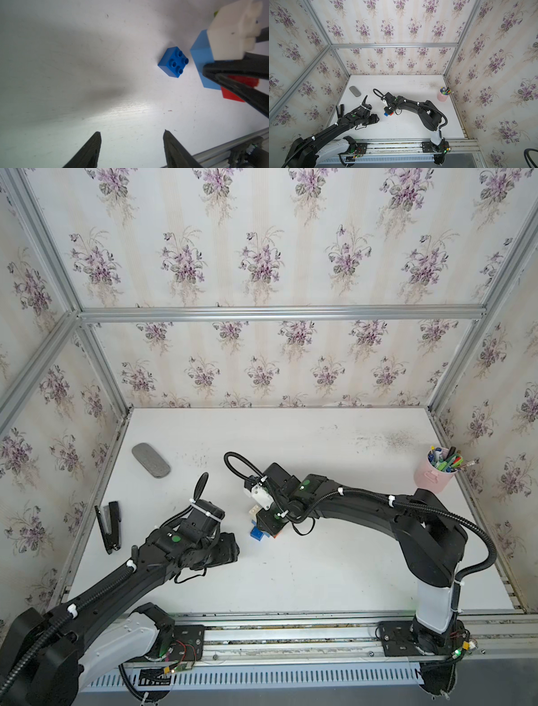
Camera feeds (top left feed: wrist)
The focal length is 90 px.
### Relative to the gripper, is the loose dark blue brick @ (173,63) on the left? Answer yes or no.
no

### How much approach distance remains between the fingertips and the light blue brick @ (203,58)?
4.0 cm

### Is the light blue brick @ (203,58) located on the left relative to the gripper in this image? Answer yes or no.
no

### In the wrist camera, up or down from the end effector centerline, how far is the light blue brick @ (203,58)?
6.5 cm up

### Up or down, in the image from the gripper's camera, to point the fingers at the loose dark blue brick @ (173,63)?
up

